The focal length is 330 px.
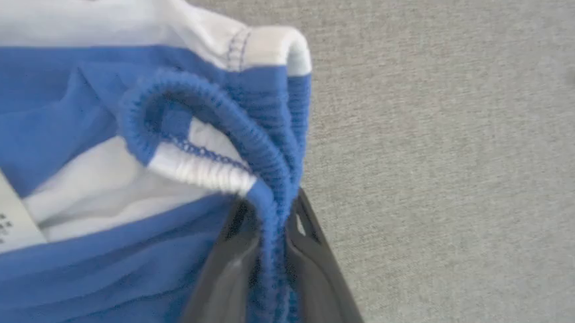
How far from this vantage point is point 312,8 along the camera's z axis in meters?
0.124

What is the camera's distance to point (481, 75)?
0.146 meters

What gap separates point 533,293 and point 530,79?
102 millimetres

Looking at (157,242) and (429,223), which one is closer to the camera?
(157,242)

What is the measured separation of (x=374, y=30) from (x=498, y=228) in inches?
4.10

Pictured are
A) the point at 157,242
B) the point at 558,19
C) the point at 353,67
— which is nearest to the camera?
the point at 157,242

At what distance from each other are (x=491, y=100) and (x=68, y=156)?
0.545ft

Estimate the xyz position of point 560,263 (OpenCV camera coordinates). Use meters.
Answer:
(0.134, 0.050, 0.170)

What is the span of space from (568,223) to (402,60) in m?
0.121

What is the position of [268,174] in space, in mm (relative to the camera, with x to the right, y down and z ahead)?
(-5, 4, 90)

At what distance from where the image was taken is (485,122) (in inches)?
5.81

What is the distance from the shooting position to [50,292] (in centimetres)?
9.8

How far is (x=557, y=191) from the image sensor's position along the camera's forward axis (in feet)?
0.540

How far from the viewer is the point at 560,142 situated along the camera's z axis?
16.2 cm

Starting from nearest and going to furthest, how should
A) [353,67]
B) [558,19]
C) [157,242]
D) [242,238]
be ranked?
[242,238]
[157,242]
[353,67]
[558,19]

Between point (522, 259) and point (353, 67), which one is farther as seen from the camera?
point (522, 259)

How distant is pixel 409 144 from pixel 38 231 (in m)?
0.136

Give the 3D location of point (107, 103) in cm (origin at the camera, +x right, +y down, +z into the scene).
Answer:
(-5.5, -1.8, 9.6)

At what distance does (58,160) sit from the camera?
9.6 cm

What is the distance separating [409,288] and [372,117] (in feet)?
0.246

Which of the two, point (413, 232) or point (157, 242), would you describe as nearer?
point (157, 242)

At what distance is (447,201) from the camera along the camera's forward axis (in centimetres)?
14.5

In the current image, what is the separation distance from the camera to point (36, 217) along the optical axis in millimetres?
94
